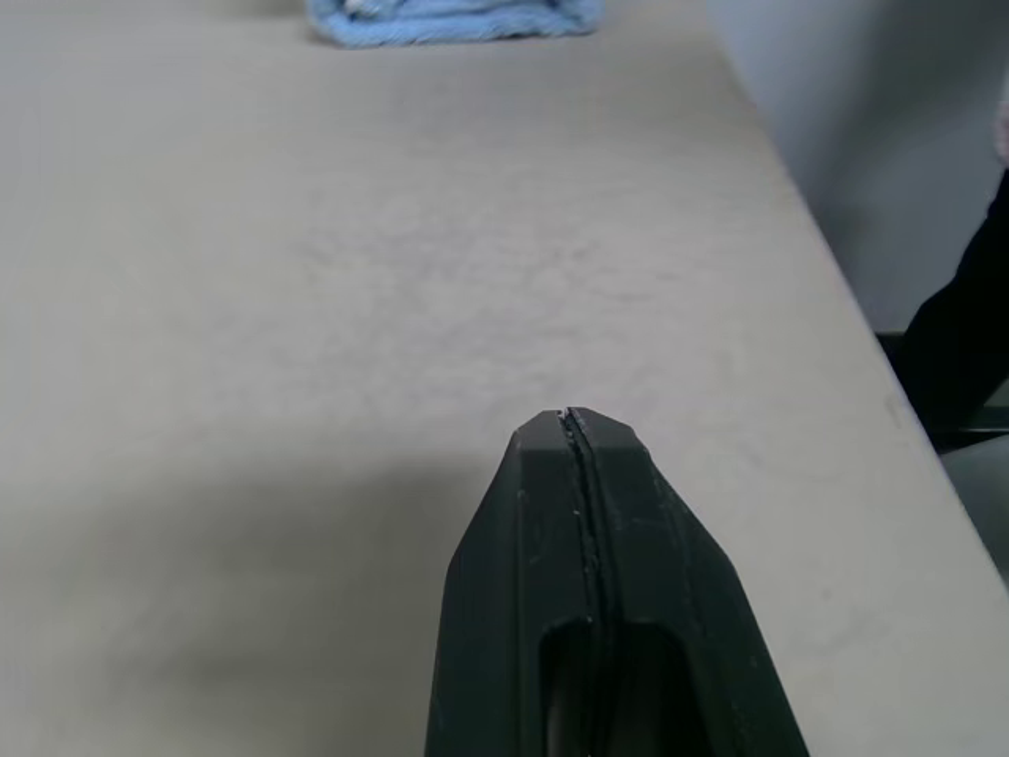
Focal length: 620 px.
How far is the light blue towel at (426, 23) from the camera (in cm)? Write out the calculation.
True size ≈ 15.7 cm
Edges: (312, 23), (596, 23)
Size in the image = 596 - 312 = 284 px
Depth = focal length × true size / size in the image = 620 × 15.7 / 284 = 34.3 cm
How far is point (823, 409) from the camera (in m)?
0.162
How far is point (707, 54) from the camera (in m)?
0.308
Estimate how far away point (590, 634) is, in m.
0.060
